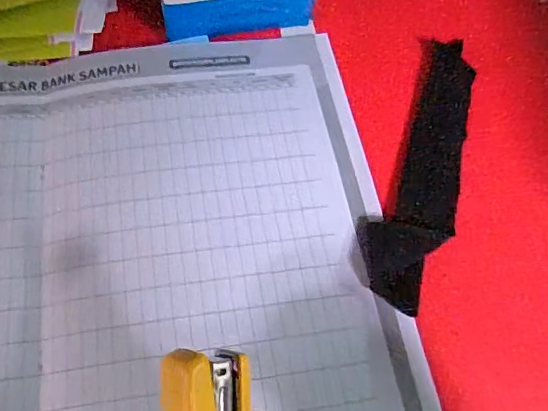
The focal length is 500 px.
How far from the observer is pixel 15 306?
0.958 feet

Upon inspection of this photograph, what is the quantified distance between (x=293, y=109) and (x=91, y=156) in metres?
0.148

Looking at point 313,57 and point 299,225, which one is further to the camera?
point 313,57

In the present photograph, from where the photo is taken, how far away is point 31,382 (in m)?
0.281

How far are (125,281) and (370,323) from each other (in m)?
0.148

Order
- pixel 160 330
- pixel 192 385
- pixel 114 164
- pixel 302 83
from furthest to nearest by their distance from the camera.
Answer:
1. pixel 302 83
2. pixel 114 164
3. pixel 160 330
4. pixel 192 385

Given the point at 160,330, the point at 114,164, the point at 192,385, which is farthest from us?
the point at 114,164

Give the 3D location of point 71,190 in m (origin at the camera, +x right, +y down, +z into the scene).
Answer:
(-0.135, -0.010, 0.320)

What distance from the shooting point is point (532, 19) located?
0.428m

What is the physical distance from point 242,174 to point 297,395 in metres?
0.138

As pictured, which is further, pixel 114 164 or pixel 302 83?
pixel 302 83

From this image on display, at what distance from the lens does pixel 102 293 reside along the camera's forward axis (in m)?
0.296

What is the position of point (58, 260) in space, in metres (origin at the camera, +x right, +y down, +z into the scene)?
(-0.136, 0.035, 0.305)

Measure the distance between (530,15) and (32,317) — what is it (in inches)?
17.53

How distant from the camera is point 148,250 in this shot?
0.307 m

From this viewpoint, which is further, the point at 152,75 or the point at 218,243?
the point at 152,75

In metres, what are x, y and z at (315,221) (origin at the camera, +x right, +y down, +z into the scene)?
(0.026, 0.010, 0.333)

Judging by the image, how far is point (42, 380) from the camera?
28.1 cm

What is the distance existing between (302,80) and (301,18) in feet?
0.188

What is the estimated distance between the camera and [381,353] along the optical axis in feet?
1.012

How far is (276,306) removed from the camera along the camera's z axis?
0.308 m

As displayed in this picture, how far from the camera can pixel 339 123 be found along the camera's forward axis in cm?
36.3

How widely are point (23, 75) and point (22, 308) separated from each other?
6.87 inches
